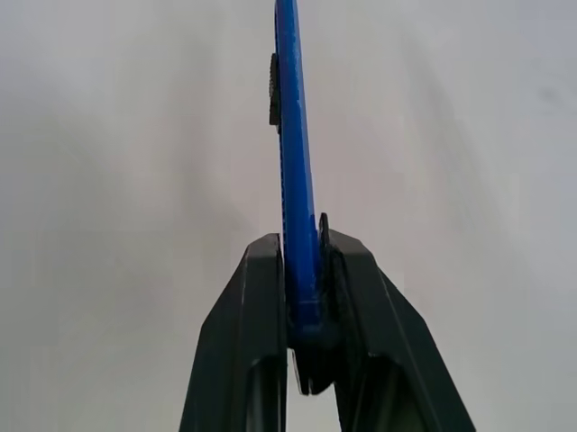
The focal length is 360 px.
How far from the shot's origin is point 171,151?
0.17 m

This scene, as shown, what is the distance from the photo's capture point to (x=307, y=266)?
0.253 feet

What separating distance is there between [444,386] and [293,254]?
37 mm

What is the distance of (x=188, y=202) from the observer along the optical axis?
16.0 cm

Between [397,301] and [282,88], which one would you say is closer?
[397,301]

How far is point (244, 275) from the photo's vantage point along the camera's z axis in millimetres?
71

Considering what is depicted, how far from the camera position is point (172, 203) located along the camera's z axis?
16.0 cm

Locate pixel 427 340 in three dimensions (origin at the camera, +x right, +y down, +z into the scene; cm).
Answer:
(2.6, 2.2, 6.2)

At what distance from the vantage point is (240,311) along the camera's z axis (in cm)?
6.5

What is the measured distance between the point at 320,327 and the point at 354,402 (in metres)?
0.01

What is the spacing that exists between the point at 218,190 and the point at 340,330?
10.6 cm

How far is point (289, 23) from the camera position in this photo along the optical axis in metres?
0.11

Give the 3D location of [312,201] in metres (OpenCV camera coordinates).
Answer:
(0.008, -0.003, 0.083)

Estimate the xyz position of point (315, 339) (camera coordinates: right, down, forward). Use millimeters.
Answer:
(7, 25, 70)

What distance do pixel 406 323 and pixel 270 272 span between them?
2.7 cm

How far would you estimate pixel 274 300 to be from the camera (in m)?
0.07

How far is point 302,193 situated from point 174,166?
105 mm

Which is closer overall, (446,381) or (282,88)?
(446,381)

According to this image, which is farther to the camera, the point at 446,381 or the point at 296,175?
the point at 296,175

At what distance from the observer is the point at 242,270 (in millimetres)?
74
